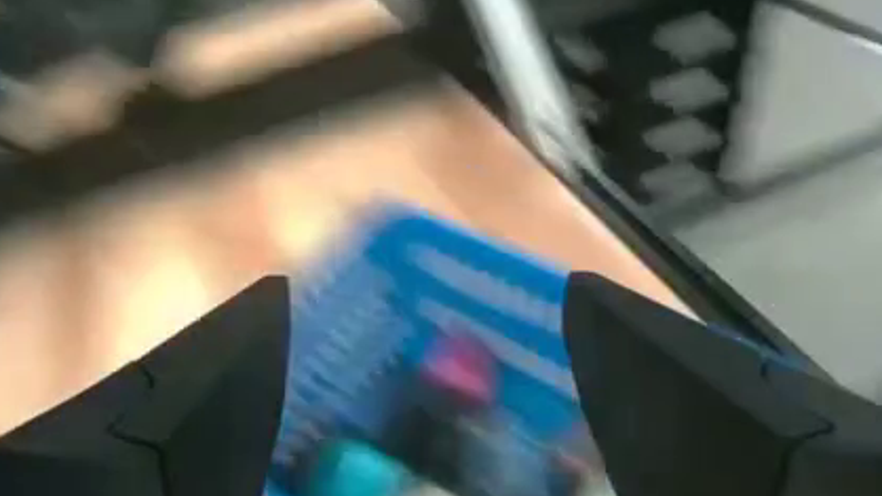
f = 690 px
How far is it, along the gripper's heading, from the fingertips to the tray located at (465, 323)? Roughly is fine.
About 0.14 m.
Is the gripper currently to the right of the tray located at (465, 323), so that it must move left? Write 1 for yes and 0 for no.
0
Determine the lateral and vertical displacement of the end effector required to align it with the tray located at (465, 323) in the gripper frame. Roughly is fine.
0.03 m right, 0.09 m down.
